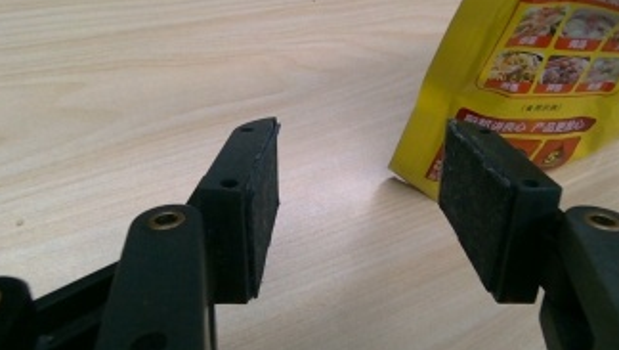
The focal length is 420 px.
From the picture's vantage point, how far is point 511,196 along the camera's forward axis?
0.246ft

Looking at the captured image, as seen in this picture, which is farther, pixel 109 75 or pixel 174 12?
pixel 174 12

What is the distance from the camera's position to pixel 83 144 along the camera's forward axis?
168mm

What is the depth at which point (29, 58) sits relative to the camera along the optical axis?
189 millimetres

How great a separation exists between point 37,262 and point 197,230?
100 mm

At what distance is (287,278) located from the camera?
0.147 meters

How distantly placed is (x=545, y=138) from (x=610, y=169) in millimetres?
81

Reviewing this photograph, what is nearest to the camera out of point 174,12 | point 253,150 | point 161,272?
point 161,272

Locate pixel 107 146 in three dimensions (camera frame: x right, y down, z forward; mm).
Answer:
(-80, -12, 169)

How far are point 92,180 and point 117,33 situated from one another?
8.5 centimetres

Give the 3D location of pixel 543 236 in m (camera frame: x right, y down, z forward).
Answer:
(0.044, 0.012, 0.076)

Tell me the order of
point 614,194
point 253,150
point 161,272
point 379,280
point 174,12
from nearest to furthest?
point 161,272 < point 253,150 < point 379,280 < point 614,194 < point 174,12

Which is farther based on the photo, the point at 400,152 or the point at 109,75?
the point at 109,75

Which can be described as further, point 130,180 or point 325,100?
point 325,100

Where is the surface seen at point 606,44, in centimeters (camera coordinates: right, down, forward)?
(8.7, -3.8, 11.3)

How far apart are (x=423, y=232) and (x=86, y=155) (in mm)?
135

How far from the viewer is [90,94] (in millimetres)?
182

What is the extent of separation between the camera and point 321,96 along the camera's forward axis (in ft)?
0.646

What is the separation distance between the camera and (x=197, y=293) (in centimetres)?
5.9

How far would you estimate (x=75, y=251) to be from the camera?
0.145 meters

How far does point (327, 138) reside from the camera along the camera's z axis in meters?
0.183

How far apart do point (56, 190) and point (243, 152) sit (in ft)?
0.334

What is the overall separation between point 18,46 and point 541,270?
0.733ft
